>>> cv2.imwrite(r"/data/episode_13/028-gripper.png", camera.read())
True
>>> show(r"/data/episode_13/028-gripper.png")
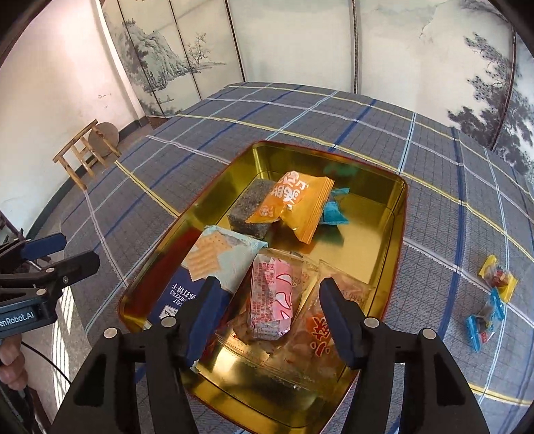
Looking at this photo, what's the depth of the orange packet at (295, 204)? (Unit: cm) 17.2
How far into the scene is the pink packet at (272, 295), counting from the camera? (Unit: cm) 11.9
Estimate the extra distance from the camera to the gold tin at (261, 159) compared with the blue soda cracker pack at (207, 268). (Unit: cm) 8.7
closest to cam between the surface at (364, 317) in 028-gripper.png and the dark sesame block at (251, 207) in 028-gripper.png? surface at (364, 317) in 028-gripper.png
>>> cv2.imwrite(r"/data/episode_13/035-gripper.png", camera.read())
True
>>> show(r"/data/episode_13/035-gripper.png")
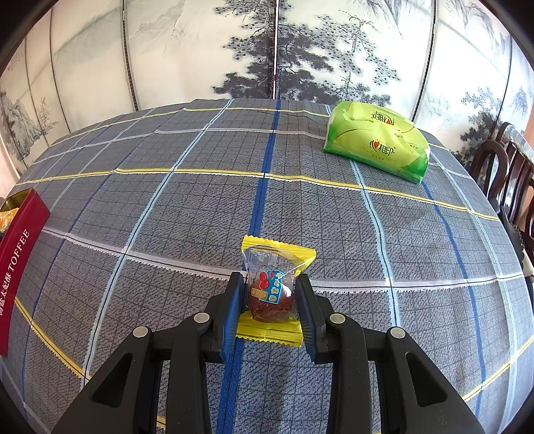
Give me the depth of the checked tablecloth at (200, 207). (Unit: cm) 17.2
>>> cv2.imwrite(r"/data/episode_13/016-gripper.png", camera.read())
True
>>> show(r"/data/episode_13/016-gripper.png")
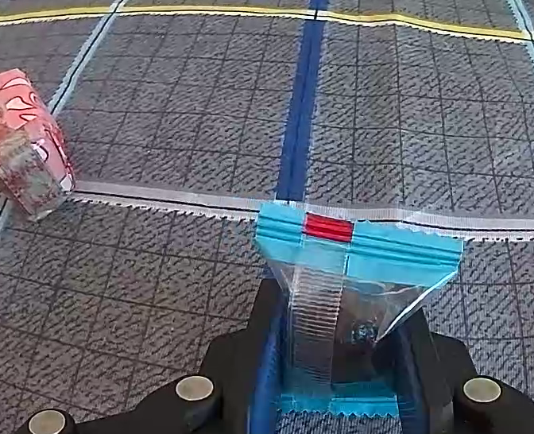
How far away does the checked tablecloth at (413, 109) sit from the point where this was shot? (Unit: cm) 17.1
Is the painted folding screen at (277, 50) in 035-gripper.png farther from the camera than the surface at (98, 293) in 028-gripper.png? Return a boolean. True
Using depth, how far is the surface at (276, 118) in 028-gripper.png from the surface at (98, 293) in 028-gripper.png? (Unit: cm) 41.6
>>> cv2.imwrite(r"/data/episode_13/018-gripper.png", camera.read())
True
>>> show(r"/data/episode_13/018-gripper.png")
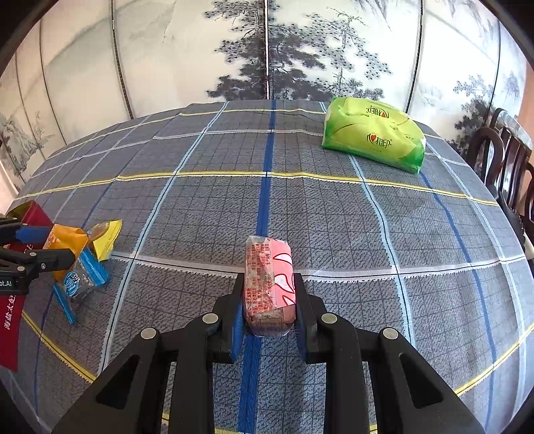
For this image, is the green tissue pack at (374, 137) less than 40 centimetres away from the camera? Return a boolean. True
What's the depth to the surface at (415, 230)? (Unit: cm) 15.5
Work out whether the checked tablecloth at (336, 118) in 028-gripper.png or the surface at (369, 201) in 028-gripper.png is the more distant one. checked tablecloth at (336, 118) in 028-gripper.png
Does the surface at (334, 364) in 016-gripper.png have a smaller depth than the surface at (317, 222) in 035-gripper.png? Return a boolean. True
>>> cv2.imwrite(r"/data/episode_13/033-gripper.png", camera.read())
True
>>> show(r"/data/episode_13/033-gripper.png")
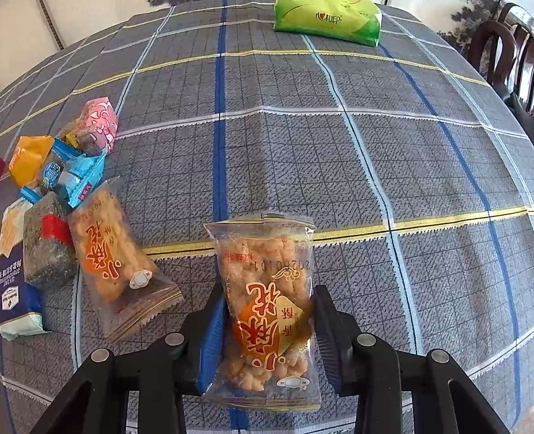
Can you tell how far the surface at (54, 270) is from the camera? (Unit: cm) 11.8
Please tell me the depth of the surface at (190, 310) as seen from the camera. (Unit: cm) 12.9
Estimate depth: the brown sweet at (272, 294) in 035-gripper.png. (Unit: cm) 9.7
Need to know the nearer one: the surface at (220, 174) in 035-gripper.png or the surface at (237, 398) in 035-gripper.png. surface at (237, 398) in 035-gripper.png
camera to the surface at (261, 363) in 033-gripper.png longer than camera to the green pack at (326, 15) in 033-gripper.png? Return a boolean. False
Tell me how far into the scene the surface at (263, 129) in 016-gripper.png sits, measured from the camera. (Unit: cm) 17.0
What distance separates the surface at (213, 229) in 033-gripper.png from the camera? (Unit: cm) 12.4
